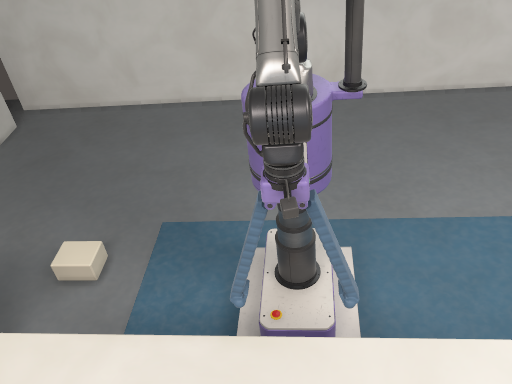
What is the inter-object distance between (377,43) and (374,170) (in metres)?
1.109

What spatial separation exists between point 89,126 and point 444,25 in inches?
108.99

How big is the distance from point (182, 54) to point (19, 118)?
5.002 feet

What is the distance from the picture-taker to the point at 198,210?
2.815 m

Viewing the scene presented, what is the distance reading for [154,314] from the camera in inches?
87.96

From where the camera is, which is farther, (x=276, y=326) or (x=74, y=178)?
(x=74, y=178)

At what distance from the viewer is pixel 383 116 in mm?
3447

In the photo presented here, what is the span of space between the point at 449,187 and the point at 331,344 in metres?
1.927

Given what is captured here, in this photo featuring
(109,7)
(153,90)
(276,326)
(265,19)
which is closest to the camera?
(265,19)

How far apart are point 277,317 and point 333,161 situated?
57.16 inches

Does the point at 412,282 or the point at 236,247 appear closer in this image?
the point at 412,282

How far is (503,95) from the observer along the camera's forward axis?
3.515m

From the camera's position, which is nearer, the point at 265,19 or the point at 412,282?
the point at 265,19

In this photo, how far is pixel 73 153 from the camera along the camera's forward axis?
11.362ft

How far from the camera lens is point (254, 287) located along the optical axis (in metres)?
2.135

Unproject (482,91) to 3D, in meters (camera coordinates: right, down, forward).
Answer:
(1.714, -0.761, 3.592)

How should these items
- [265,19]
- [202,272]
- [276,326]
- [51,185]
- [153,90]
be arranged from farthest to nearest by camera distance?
[153,90] → [51,185] → [202,272] → [276,326] → [265,19]

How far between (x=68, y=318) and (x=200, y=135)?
1660 millimetres

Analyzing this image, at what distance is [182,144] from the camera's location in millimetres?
3414

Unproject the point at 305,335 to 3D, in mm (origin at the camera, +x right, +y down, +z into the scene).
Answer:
(192, 555, 1837)

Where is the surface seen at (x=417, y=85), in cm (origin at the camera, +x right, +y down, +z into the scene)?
(124.9, -82.3, 366.8)

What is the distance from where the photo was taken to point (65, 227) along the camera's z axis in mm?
2811

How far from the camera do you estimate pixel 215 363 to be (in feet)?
3.652
